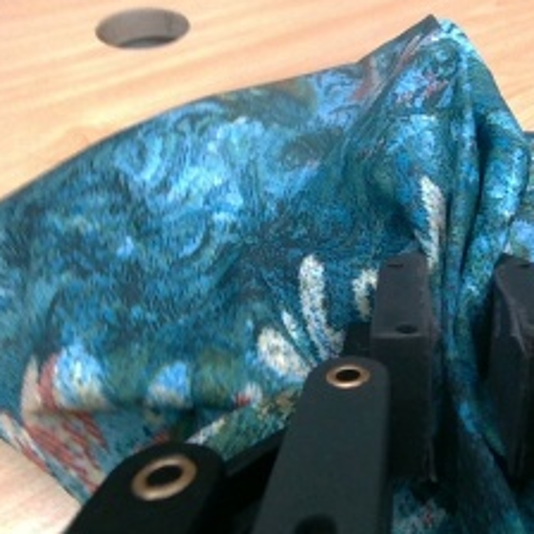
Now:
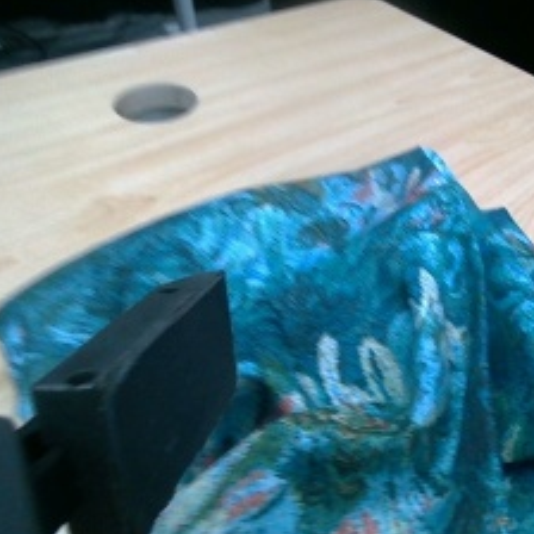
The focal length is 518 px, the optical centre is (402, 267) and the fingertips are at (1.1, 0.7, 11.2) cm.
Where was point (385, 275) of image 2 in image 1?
[375, 191]
